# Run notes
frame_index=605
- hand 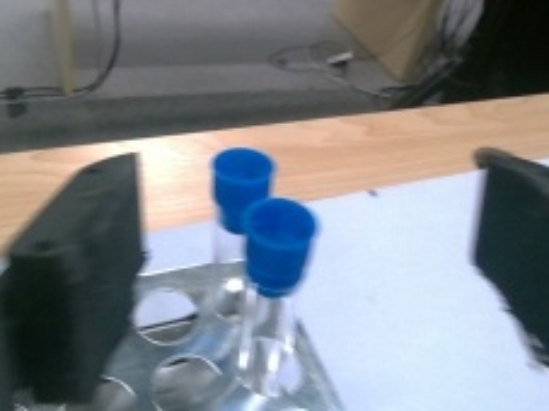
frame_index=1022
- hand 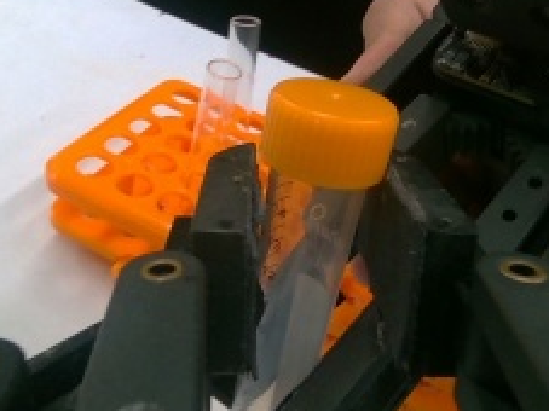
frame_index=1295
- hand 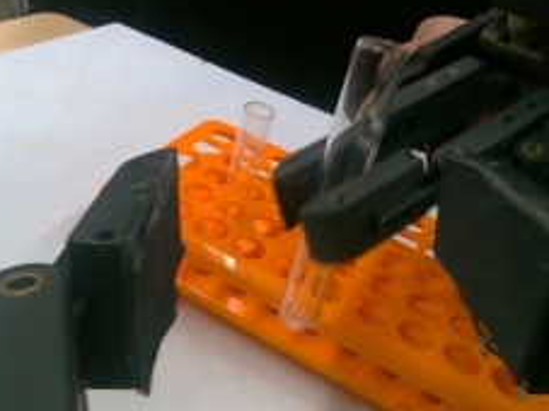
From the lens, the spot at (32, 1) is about 1376 mm away.
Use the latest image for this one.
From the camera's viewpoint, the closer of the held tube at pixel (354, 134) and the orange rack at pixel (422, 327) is the held tube.
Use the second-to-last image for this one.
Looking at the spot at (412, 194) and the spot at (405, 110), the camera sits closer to the spot at (412, 194).
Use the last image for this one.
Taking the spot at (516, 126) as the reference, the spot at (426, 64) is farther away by 39 mm.
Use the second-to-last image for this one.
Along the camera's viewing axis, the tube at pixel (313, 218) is 88 mm out.
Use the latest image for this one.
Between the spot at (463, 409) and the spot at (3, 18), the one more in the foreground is the spot at (463, 409).
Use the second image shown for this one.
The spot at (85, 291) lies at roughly 254 mm from the camera.
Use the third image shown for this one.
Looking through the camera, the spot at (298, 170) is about 164 mm away.
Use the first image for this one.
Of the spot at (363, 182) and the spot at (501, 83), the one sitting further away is the spot at (501, 83).
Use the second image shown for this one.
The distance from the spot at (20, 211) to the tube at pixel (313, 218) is 240 mm.
